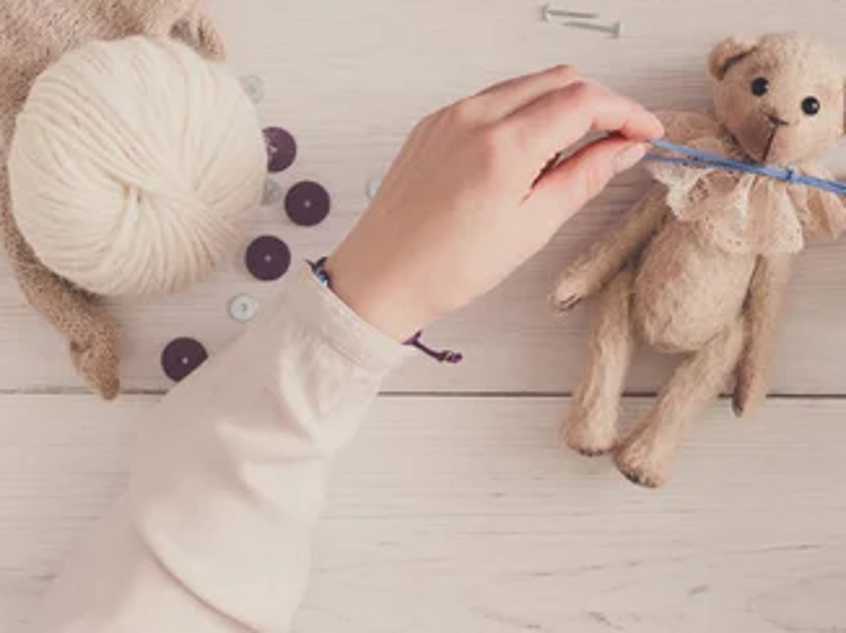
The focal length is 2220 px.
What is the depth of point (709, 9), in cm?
103.3
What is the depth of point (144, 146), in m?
0.957
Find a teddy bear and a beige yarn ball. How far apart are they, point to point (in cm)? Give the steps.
Teddy bear: pixel (709, 247), depth ≈ 98.0 cm
Beige yarn ball: pixel (133, 167), depth ≈ 95.8 cm
Difference across the image ≈ 25.1 cm
Depth difference = 98.0 − 95.8 = 2.2 cm
Total distance = √(difference across the image² + depth difference²) = √(25.1² + 2.2²) = 25.2 cm
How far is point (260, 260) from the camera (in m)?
1.030
